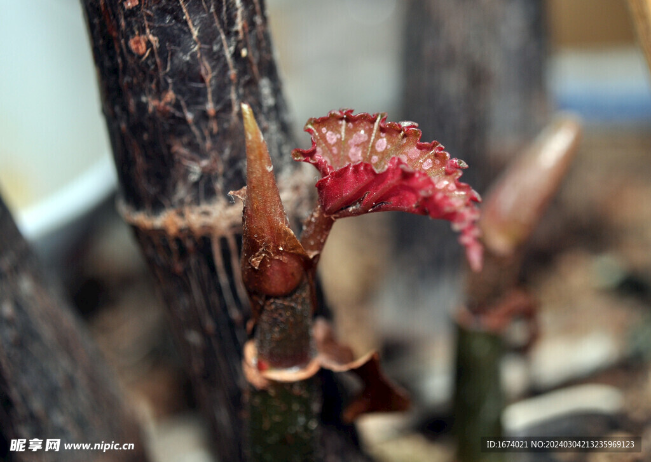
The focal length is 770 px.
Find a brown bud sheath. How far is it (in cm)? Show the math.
Location: (267, 224)
Edge pixels: (246, 104), (277, 295)
Size in the image = sqrt((277 - 246)^2 + (295 - 104)^2) = 193 px
Physical size ≈ 2.1 cm
Depth = focal length * physical size / size in the image = 770 * 2.1 / 193 = 8.4 cm
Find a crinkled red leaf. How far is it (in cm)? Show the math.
Location: (388, 173)
Edge pixels: (305, 130), (479, 215)
Size in the image = sqrt((479 - 305)^2 + (215 - 130)^2) = 194 px
Physical size ≈ 2.1 cm
Depth = focal length * physical size / size in the image = 770 * 2.1 / 194 = 8.3 cm
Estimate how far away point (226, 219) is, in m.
0.10
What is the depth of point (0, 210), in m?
0.12
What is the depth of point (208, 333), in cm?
11.4
